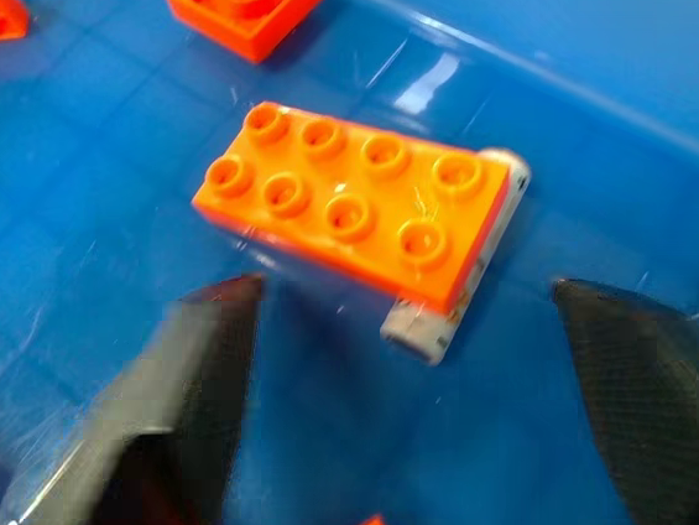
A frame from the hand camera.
depth to pixel (334, 281) (cm) = 11
pixel (646, 502) depth value (cm) = 7
pixel (426, 462) depth (cm) = 9
camera range to pixel (312, 352) (cm) = 10
depth to pixel (198, 126) (cm) = 13
